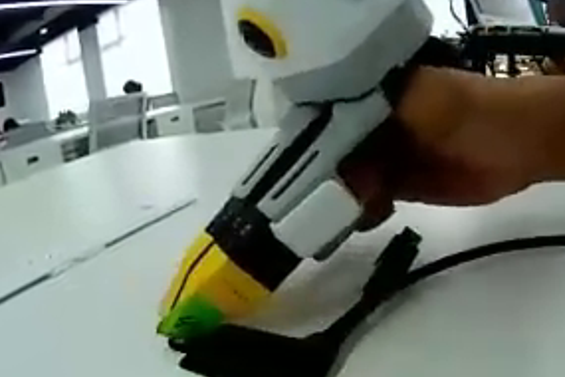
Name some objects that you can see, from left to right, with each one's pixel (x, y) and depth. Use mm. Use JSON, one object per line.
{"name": "gray office chair", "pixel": [24, 133], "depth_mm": 3573}
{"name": "gray office chair", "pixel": [113, 122], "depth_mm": 2492}
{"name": "white cabinet", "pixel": [179, 120], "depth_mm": 3090}
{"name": "gray office chair", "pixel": [238, 106], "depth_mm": 3656}

